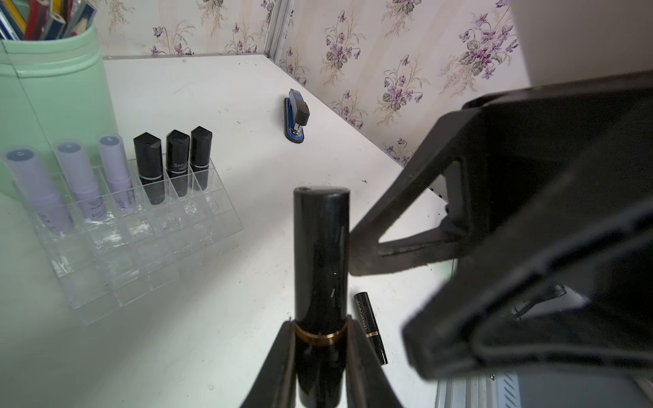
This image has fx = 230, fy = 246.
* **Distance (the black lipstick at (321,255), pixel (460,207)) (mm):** 69
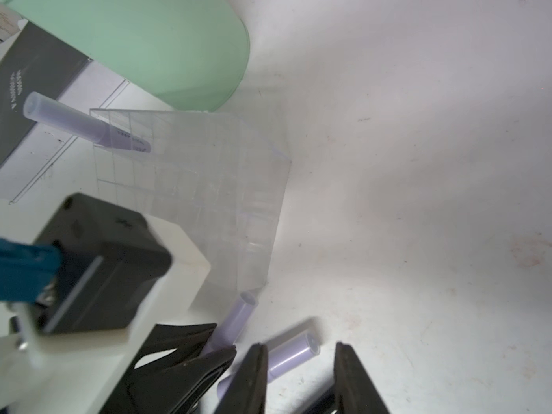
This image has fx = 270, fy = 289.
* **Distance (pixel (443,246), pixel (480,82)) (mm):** 99
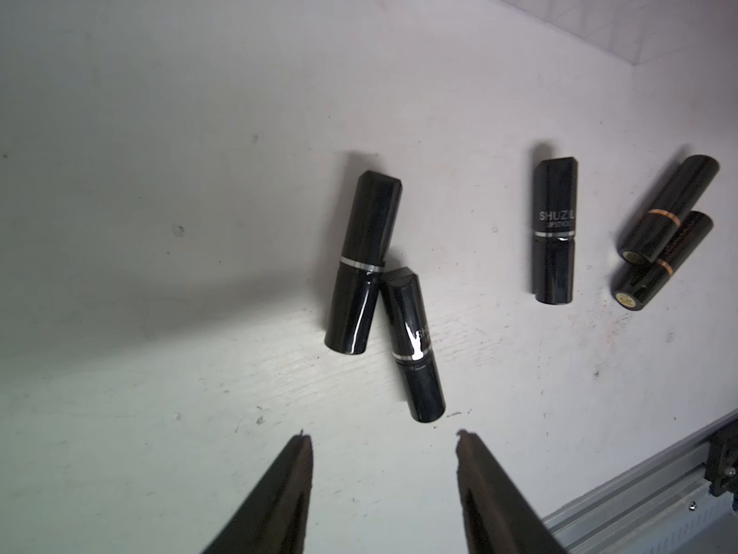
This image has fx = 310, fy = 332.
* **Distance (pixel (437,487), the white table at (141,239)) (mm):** 204
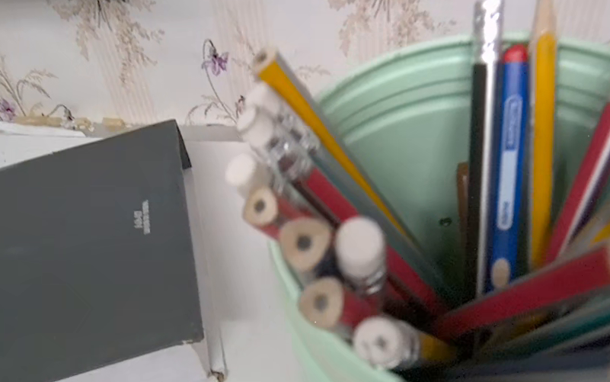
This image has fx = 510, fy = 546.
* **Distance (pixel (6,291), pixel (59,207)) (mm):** 58
